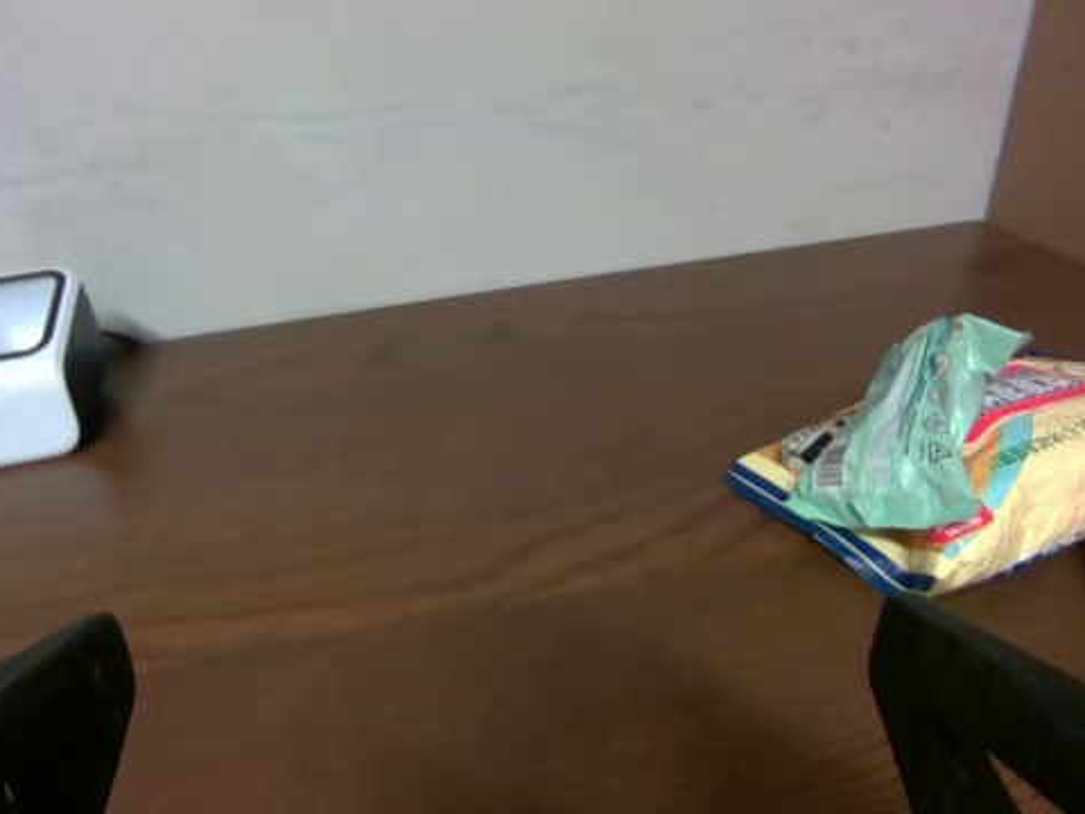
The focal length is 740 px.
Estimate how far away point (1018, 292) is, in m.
0.52
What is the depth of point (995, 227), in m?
0.63
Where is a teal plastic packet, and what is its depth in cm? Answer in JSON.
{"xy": [887, 478], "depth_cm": 29.2}
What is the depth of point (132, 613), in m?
0.33
